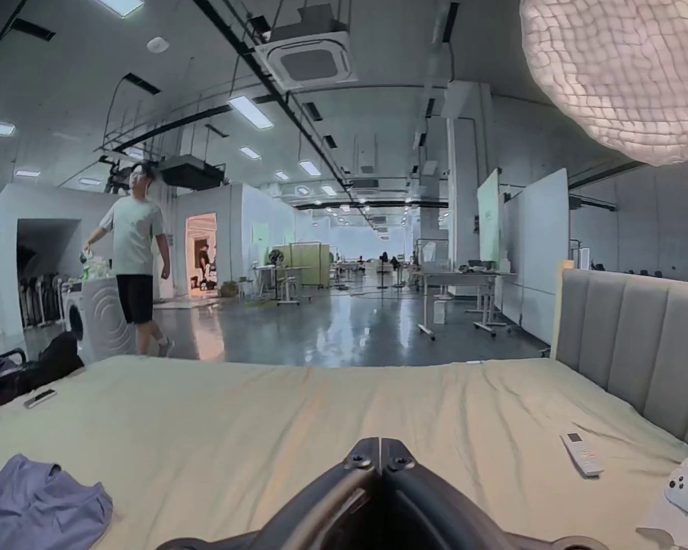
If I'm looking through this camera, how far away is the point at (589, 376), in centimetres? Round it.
Looks like 63 cm.

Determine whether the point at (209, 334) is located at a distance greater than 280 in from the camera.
Nope.

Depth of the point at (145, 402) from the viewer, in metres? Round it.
0.67 m or so.

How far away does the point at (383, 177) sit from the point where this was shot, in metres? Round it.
7.69 m or so.

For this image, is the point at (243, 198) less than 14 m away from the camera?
Yep.

